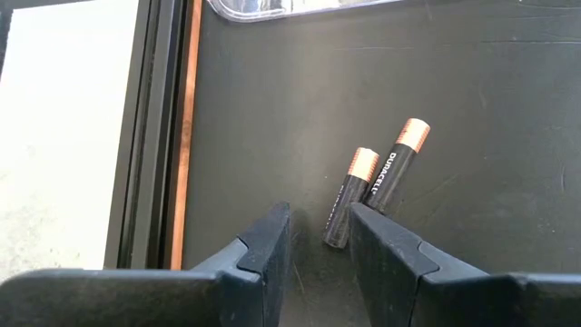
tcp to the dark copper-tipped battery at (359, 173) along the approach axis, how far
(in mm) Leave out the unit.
25
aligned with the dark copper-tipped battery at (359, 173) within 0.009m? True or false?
false
